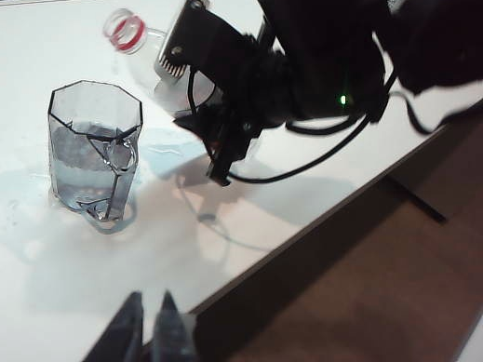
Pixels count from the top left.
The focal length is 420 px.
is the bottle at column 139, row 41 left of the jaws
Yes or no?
Yes
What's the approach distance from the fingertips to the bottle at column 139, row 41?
28.1 centimeters
